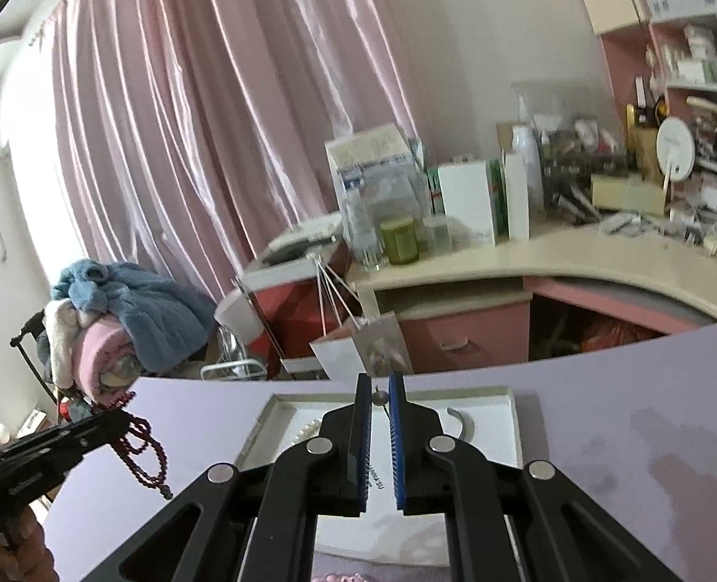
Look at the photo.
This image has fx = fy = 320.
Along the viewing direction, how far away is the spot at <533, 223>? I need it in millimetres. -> Roughly 719 mm from the viewpoint.
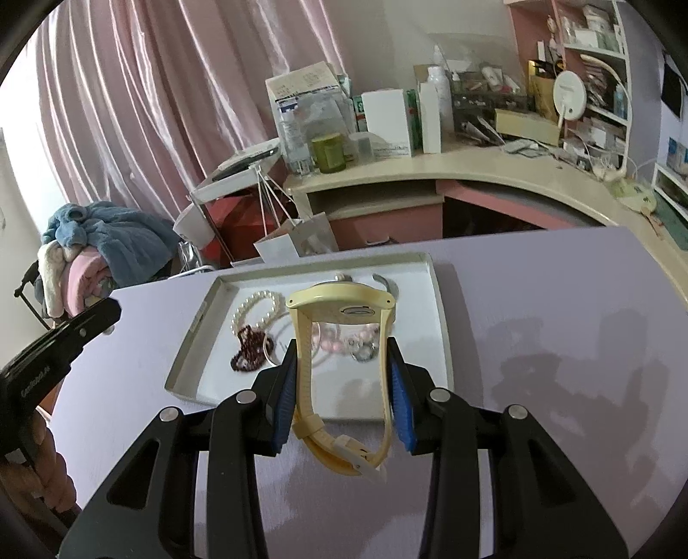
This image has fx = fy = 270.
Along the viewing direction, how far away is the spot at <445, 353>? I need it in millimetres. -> Roughly 217 mm from the viewpoint.
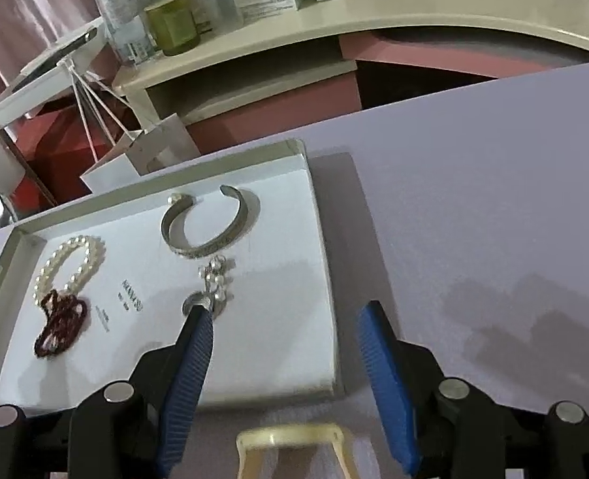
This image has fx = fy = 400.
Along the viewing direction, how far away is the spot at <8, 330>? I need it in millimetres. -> Roughly 278 mm from the viewpoint.
